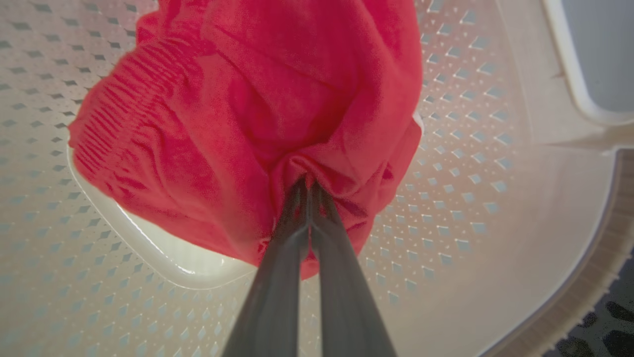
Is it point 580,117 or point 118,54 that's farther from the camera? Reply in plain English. Point 118,54 is deeper.
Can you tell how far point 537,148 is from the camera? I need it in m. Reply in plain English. Looks like 0.121 m.
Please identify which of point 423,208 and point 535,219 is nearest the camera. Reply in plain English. Point 535,219 is nearer the lens.
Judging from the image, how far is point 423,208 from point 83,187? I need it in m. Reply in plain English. Roughly 0.252 m.
